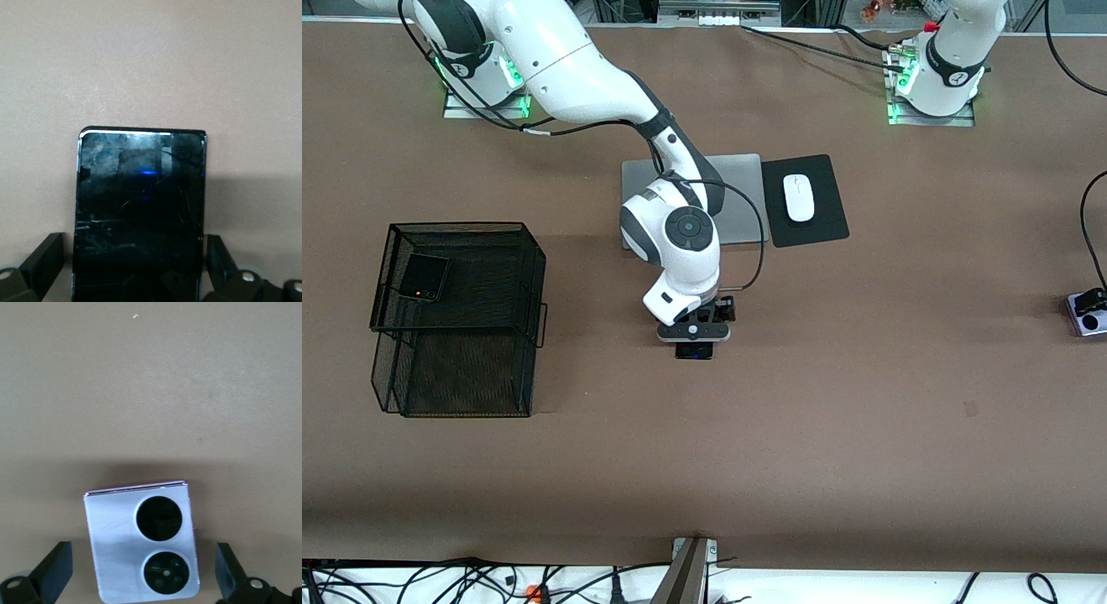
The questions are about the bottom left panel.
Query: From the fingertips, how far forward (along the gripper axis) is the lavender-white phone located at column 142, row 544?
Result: 0.006 metres
